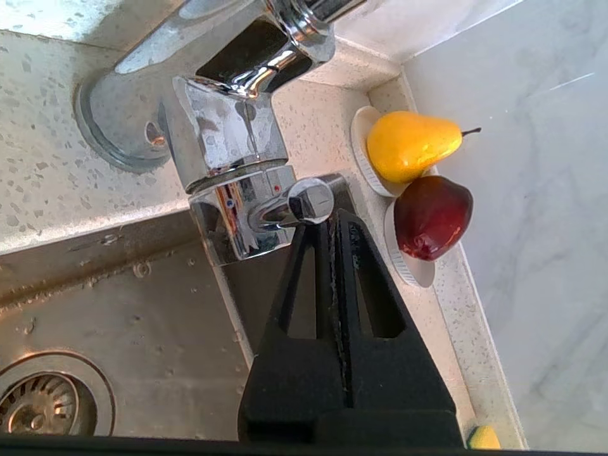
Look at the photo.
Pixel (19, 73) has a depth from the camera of 16.6 centimeters.
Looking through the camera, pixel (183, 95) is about 18.9 centimeters away.
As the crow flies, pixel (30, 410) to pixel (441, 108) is 50.5 centimeters.
